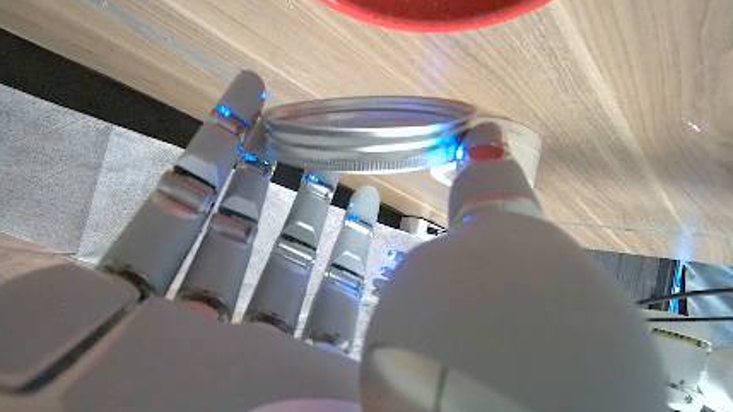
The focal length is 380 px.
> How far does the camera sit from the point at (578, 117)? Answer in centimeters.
38.7 cm.
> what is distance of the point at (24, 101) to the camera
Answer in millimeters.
486 mm.
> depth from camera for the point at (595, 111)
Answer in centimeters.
37.2 cm.
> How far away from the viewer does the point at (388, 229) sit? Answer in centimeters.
98.8 cm.
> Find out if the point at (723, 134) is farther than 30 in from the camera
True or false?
False.
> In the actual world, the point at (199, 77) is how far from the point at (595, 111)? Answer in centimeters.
45.8 cm.
